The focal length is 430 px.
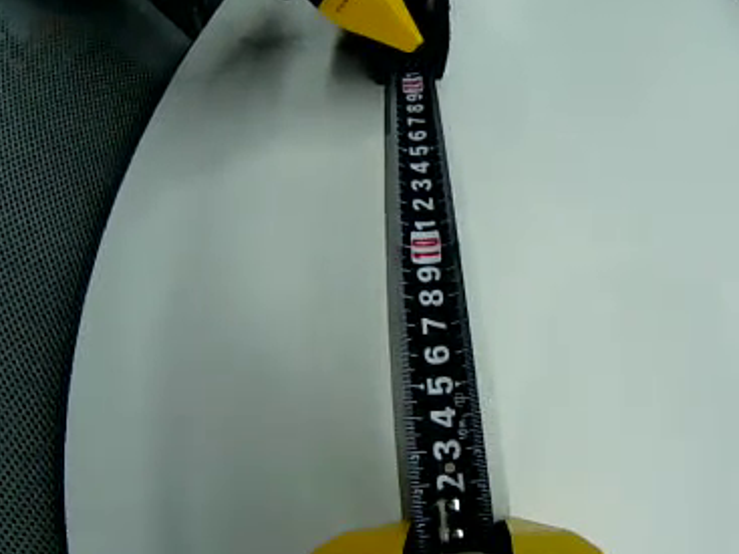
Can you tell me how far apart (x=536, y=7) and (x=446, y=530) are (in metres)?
0.318

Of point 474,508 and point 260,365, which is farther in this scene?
point 260,365

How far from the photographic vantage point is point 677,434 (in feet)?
0.372

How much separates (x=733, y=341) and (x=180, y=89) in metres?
0.351

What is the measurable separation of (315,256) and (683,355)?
0.491ft

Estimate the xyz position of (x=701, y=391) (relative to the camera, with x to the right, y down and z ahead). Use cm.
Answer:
(12.1, 4.0, 11.8)

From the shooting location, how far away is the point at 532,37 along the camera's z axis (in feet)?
0.743

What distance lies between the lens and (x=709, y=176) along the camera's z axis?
16.0 cm

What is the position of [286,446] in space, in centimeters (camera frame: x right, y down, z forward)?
(-3.0, 5.7, 13.9)

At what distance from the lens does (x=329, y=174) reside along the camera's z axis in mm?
192

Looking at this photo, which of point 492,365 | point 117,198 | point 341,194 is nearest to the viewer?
point 492,365

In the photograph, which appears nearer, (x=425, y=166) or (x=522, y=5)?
(x=425, y=166)

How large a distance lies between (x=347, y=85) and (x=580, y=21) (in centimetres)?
17.1

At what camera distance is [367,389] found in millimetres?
143

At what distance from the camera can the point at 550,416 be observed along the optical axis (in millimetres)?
127

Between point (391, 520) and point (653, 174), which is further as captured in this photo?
point (653, 174)

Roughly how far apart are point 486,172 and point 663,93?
13.4 cm

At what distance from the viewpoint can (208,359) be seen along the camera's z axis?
0.160 m

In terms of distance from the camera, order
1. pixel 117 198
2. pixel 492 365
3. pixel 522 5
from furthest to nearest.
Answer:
pixel 522 5, pixel 117 198, pixel 492 365

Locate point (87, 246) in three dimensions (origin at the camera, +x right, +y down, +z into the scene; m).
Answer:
(-0.179, -0.024, 0.226)

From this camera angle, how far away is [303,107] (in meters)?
0.220

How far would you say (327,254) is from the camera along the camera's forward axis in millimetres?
171

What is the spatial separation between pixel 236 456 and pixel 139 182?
0.169 meters
